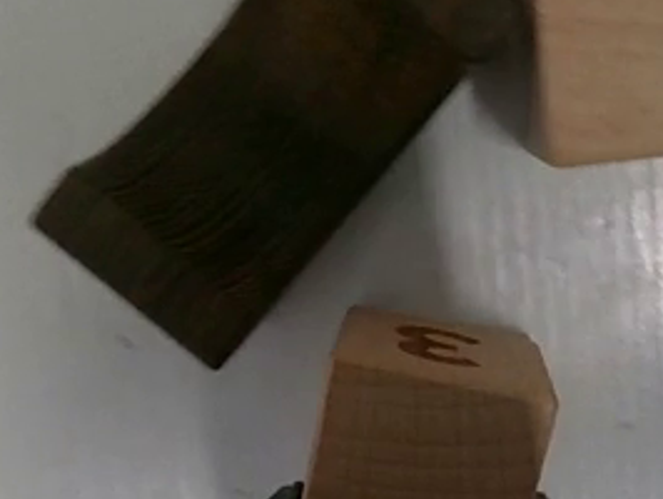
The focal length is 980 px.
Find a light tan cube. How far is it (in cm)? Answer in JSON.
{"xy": [429, 442], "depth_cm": 12.6}
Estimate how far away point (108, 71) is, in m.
0.141
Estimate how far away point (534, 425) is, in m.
0.126
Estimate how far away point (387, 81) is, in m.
0.124
